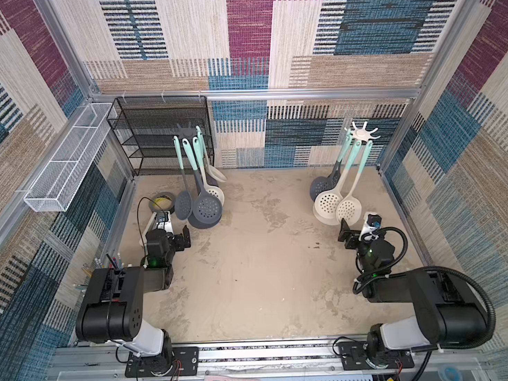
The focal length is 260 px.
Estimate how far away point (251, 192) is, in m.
1.150
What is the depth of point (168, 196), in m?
1.101
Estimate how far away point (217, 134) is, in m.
1.119
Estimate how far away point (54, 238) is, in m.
0.774
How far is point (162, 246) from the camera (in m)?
0.741
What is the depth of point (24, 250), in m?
0.670
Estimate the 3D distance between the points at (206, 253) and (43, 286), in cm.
48.0
